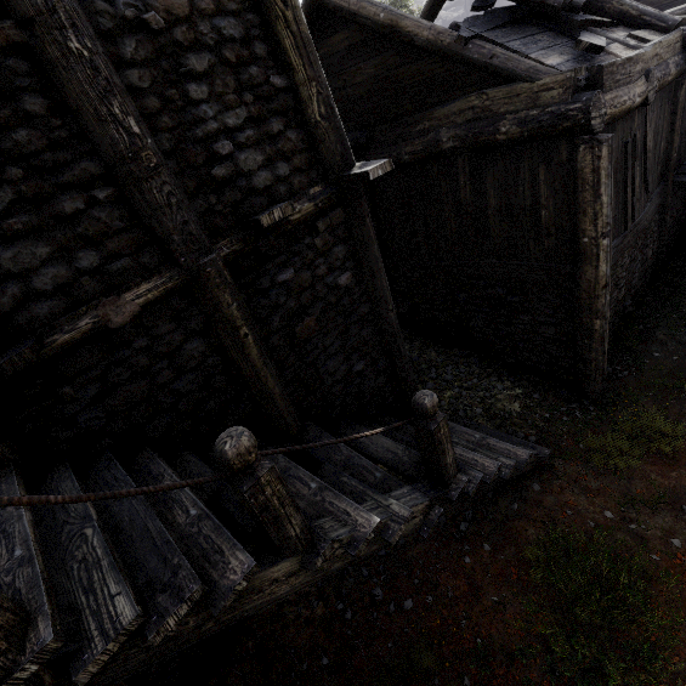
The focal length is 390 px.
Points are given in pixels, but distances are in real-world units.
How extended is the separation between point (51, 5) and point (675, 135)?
11.4m

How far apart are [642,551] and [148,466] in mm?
6426

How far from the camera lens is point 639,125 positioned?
7.27m

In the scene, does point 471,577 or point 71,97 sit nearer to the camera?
point 71,97

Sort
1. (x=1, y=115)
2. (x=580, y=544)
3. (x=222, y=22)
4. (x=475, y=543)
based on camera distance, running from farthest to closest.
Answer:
1. (x=475, y=543)
2. (x=580, y=544)
3. (x=222, y=22)
4. (x=1, y=115)

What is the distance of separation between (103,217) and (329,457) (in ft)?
12.1

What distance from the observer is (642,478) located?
6.03m

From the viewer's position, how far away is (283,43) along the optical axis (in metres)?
4.54

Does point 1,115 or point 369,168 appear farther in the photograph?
point 369,168

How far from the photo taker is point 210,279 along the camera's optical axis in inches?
167

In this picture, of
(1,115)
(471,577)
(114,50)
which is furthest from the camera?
(471,577)

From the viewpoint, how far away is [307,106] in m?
4.86

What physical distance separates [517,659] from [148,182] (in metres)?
6.74

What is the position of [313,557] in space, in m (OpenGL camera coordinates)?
(-0.23, -1.68, -2.98)

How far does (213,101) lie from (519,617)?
720cm

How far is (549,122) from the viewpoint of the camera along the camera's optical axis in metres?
5.99

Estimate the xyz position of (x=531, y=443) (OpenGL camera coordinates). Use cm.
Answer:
(335, -181, -680)

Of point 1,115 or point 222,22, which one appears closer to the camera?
point 1,115

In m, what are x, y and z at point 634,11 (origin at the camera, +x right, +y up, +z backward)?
(5.95, 6.74, -8.08)

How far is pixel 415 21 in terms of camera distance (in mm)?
6744

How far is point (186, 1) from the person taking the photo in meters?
3.90

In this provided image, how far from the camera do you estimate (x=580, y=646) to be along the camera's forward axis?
4.16m

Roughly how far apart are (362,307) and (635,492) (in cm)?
515
